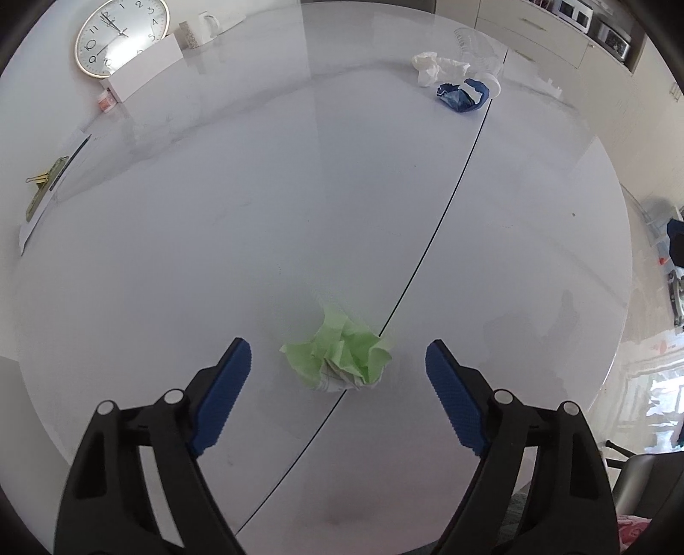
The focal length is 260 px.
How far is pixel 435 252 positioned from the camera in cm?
16.5

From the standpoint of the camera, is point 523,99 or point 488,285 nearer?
point 488,285

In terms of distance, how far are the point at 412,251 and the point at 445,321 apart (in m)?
0.050

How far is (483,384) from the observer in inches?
2.98

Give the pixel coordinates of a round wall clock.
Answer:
(122, 33)

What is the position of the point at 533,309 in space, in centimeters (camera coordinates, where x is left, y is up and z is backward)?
(-13.8, -2.2, -14.6)

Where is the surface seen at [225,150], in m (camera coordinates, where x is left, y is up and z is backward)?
(0.107, 0.122, -0.214)

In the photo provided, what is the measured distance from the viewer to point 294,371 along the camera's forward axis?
0.471ft

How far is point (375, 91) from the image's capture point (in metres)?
0.238

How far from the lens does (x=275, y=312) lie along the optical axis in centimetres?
15.7

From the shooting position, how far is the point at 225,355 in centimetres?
9.3

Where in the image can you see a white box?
(145, 79)

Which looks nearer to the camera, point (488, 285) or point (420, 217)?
point (488, 285)

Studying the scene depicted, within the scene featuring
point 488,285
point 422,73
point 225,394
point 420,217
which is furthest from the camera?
point 422,73

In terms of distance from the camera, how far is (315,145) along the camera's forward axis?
20.6cm

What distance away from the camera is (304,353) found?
0.129 metres

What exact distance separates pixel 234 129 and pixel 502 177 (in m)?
0.263

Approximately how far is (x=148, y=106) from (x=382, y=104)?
0.397 meters

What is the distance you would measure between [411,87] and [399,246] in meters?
0.223

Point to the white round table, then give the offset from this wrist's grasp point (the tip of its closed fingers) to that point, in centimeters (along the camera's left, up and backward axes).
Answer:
(170,265), offset (12.8, 4.5, -4.3)
